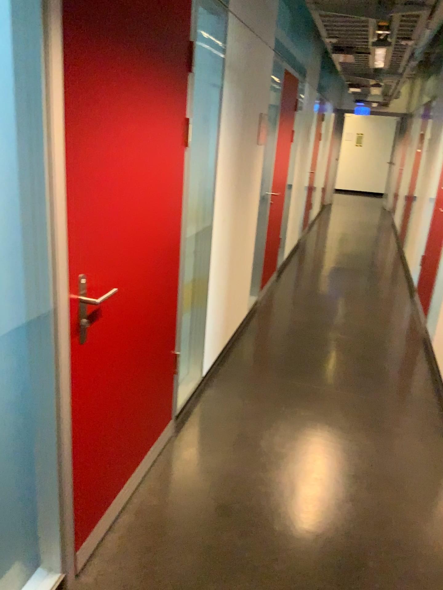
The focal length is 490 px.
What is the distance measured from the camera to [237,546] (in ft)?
6.44

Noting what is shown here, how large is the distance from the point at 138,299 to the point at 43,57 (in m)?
0.96

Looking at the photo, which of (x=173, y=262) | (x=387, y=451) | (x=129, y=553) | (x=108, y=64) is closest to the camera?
(x=108, y=64)

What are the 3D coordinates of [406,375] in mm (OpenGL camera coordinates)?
(1330, -626, -3520)

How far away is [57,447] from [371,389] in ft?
7.59

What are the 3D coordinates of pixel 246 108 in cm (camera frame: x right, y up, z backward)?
(17, 115, -313)

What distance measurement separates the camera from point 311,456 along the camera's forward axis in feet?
8.38

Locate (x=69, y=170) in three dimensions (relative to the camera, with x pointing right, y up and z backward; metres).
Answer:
(-0.41, 0.32, -1.34)

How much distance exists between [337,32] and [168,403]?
300 cm

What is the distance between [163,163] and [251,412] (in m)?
1.61

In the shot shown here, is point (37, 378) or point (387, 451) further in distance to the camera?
point (387, 451)

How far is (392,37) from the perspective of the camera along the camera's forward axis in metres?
3.39

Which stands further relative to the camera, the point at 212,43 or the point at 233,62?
the point at 233,62

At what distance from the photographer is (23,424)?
58.2 inches

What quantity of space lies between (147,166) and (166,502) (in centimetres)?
144

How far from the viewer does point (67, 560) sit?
1.69 m

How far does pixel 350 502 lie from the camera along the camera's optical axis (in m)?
2.25

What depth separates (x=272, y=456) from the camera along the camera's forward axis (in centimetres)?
253

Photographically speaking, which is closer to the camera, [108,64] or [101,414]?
[108,64]

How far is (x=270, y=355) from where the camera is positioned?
3672mm

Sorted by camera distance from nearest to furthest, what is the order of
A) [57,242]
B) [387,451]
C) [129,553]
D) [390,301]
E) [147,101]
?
[57,242] → [147,101] → [129,553] → [387,451] → [390,301]

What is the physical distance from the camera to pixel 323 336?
4074mm

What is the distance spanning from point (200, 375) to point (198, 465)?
802mm
